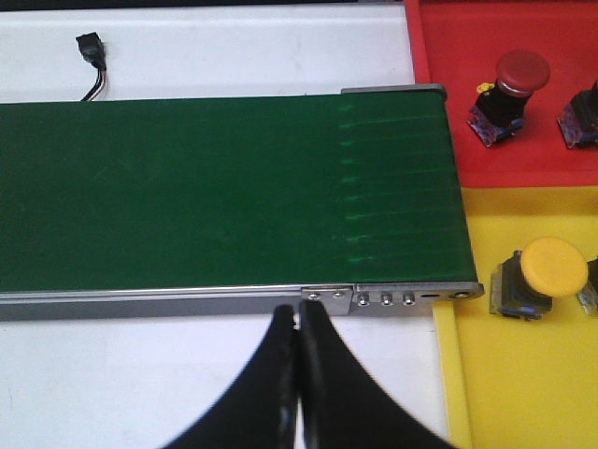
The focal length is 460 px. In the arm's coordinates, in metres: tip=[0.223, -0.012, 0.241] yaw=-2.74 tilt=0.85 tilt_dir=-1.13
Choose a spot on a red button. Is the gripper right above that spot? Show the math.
Red button: pixel (521, 69)
Where the gripper would land: (325, 415)
Gap right in the image ~ 0.156 m
Gap up in the image ~ 0.224 m
Image right, in the arm's axes = (cos(yaw), sin(yaw)) = (cos(-2.74), sin(-2.74)) = (-0.920, -0.391)
Image up, in the arm's axes = (-sin(yaw), cos(yaw)) = (0.391, -0.920)
Move = gap right * image right + gap up * image up = 0.156 * (-0.920, -0.391) + 0.224 * (0.391, -0.920) = (-0.056, -0.267) m
New position = tip + move = (0.223, -0.012) + (-0.056, -0.267) = (0.167, -0.279) m
Distance to move = sqrt((-0.056)**2 + (-0.267)**2) = 0.273 m
Lined up (within 0.02 m)? 0.273 >= 0.02, so no
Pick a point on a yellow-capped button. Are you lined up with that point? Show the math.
Yellow-capped button: pixel (553, 266)
Where the gripper would land: (325, 415)
Gap right in the image ~ 0.141 m
Gap up in the image ~ 0.073 m
Image right, in the arm's axes = (cos(yaw), sin(yaw)) = (cos(-2.74), sin(-2.74)) = (-0.920, -0.391)
Image up, in the arm's axes = (-sin(yaw), cos(yaw)) = (0.391, -0.920)
Move = gap right * image right + gap up * image up = 0.141 * (-0.920, -0.391) + 0.073 * (0.391, -0.920) = (-0.101, -0.122) m
New position = tip + move = (0.223, -0.012) + (-0.101, -0.122) = (0.122, -0.134) m
Distance to move = sqrt((-0.101)**2 + (-0.122)**2) = 0.158 m
Lined up (within 0.02 m)? 0.158 >= 0.02, so no
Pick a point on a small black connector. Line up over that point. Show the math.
Small black connector: pixel (90, 44)
Where the gripper would land: (325, 415)
Gap right in the image ~ -0.213 m
Gap up in the image ~ 0.334 m
Image right, in the arm's axes = (cos(yaw), sin(yaw)) = (cos(-2.74), sin(-2.74)) = (-0.920, -0.391)
Image up, in the arm's axes = (-sin(yaw), cos(yaw)) = (0.391, -0.920)
Move = gap right * image right + gap up * image up = -0.213 * (-0.920, -0.391) + 0.334 * (0.391, -0.920) = (0.327, -0.224) m
New position = tip + move = (0.223, -0.012) + (0.327, -0.224) = (0.550, -0.236) m
Distance to move = sqrt(0.327**2 + (-0.224)**2) = 0.396 m
Lined up before the move (within 0.02 m)? 0.396 >= 0.02, so no
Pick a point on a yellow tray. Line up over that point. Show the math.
Yellow tray: pixel (521, 378)
Where the gripper would land: (325, 415)
Gap right in the image ~ 0.137 m
Gap up in the image ~ 0.020 m
Image right, in the arm's axes = (cos(yaw), sin(yaw)) = (cos(-2.74), sin(-2.74)) = (-0.920, -0.391)
Image up, in the arm's axes = (-sin(yaw), cos(yaw)) = (0.391, -0.920)
Move = gap right * image right + gap up * image up = 0.137 * (-0.920, -0.391) + 0.020 * (0.391, -0.920) = (-0.118, -0.072) m
New position = tip + move = (0.223, -0.012) + (-0.118, -0.072) = (0.105, -0.084) m
Distance to move = sqrt((-0.118)**2 + (-0.072)**2) = 0.138 m
Lined up before the move (within 0.02 m)? 0.138 >= 0.02, so no
